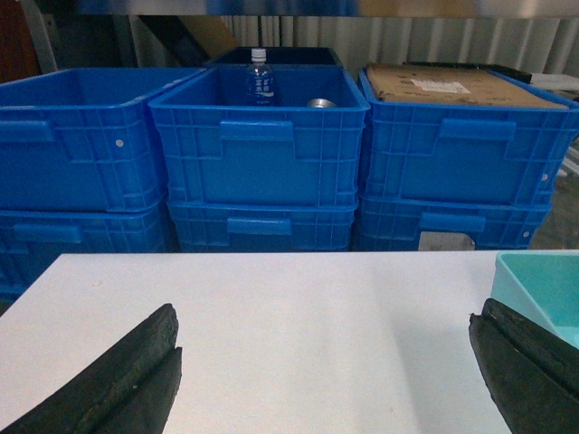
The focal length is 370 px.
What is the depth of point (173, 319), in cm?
9.8
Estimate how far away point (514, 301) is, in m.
0.36
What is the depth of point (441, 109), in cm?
53.6
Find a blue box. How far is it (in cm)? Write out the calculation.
Pixel: (288, 154)
Opposite edges: (161, 136), (360, 136)
Span in the image = 360 - 161 = 199 px
True span ~ 29.2 cm
Depth = focal length * true span / span in the image = 370 * 29.2 / 199 = 54.3 cm
